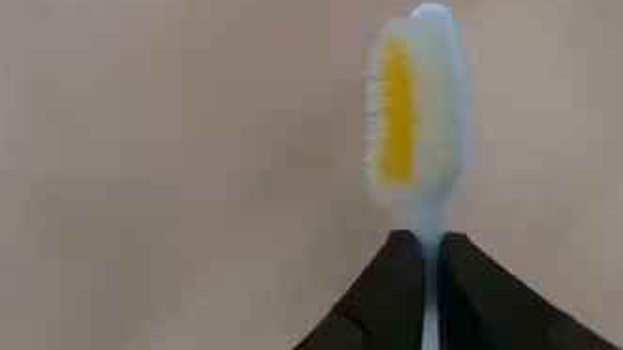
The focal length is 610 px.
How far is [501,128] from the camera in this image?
0.448ft

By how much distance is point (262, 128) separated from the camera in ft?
0.441

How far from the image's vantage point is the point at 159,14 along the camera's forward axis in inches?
5.28

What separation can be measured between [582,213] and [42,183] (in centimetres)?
11.9

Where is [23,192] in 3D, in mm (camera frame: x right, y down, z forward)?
(-59, 4, 132)

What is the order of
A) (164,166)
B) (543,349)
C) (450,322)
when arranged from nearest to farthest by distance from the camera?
(543,349)
(450,322)
(164,166)

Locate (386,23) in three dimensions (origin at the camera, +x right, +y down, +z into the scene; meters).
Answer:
(0.017, -0.034, 0.136)

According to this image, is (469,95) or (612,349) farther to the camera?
(469,95)

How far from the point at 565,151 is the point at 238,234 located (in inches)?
3.03

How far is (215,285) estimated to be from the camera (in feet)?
0.436

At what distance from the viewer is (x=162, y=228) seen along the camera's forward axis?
0.436ft

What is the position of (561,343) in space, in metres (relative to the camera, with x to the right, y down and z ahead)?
(0.027, 0.018, 0.065)

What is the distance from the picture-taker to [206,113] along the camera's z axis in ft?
0.439

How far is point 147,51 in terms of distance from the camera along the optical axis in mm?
134

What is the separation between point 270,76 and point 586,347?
9.0 centimetres

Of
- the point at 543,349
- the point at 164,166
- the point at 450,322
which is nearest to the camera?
the point at 543,349

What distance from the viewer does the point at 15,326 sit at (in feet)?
0.430

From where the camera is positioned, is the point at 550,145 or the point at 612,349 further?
the point at 550,145

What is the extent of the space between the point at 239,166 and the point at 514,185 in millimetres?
62

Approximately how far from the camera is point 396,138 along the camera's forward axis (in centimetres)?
12.3

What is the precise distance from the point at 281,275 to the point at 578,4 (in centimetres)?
9.4

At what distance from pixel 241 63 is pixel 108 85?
2.9 centimetres
